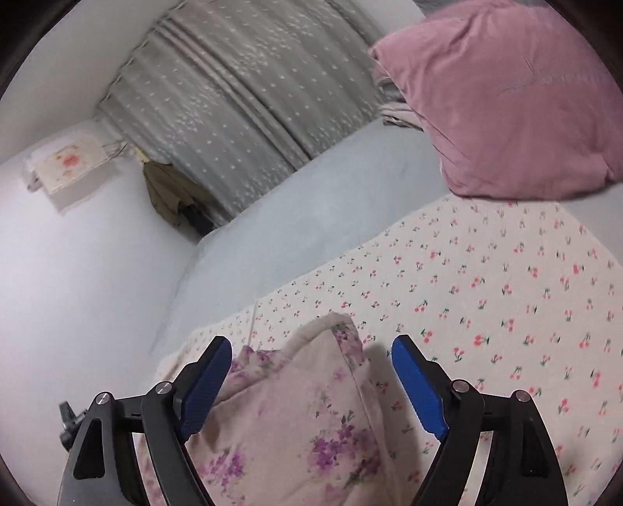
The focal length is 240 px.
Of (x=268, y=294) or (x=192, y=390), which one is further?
(x=268, y=294)

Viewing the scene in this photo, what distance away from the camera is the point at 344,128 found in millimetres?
1639

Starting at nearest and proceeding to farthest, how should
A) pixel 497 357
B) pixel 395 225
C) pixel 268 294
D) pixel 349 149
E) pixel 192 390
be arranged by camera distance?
pixel 192 390 < pixel 497 357 < pixel 395 225 < pixel 268 294 < pixel 349 149

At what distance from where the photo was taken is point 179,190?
70.36 inches

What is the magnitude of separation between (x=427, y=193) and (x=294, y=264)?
330mm

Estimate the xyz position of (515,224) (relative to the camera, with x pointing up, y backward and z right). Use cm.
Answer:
(6.9, -24.2, 28.2)

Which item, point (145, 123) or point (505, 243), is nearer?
point (505, 243)

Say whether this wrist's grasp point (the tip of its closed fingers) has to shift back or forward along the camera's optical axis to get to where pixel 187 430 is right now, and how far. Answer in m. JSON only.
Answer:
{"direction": "back", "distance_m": 0.070}

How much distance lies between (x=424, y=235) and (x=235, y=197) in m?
2.066

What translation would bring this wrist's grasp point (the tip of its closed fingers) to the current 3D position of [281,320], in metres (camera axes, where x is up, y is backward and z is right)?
(-0.052, -0.317, -0.062)

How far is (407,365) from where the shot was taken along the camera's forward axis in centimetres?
9.8

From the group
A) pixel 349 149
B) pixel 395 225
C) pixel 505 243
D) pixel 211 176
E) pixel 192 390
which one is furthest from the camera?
pixel 211 176

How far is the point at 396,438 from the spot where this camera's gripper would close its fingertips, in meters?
0.175

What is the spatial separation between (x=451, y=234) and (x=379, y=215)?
18.2cm

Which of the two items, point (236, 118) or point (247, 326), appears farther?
point (236, 118)

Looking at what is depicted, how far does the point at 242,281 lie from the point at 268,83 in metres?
1.662

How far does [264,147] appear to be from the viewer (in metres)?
1.776

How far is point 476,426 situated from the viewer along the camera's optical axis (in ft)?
0.165

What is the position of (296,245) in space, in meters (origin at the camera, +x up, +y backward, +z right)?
(0.074, -0.613, -0.042)

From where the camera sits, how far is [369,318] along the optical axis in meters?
0.330

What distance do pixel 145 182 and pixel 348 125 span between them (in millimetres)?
1940

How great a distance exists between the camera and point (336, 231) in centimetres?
53.3

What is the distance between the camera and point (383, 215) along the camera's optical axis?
0.463 meters

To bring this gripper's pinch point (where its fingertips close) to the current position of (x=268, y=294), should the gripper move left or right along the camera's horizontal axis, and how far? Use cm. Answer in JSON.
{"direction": "left", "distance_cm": 10.4}

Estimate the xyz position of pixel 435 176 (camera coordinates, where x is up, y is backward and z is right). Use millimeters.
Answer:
(205, -428, 255)

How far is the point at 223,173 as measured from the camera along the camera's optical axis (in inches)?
76.04

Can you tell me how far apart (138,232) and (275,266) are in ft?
5.619
